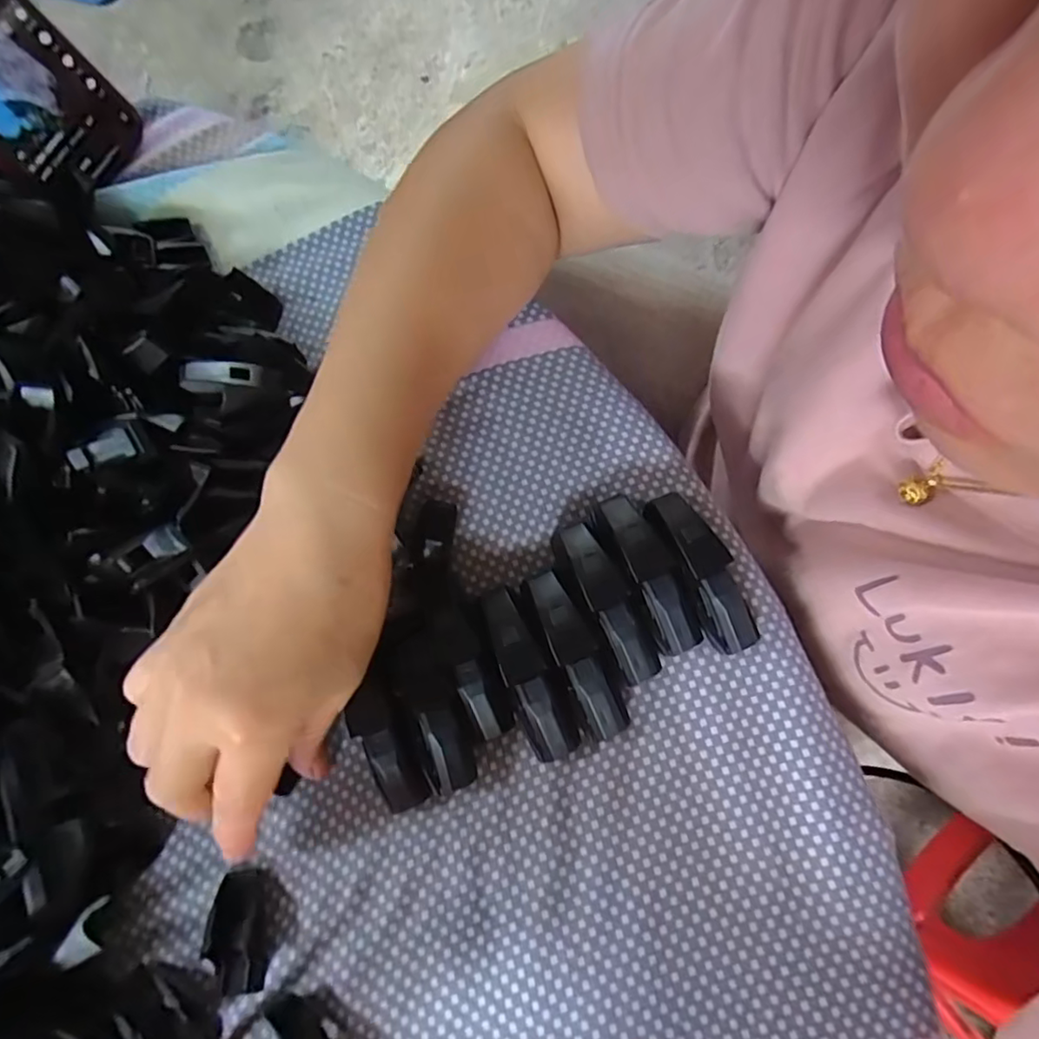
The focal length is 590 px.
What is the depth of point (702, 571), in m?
0.246
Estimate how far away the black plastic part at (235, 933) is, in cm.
23.1
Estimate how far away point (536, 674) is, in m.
0.236
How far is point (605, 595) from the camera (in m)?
0.245
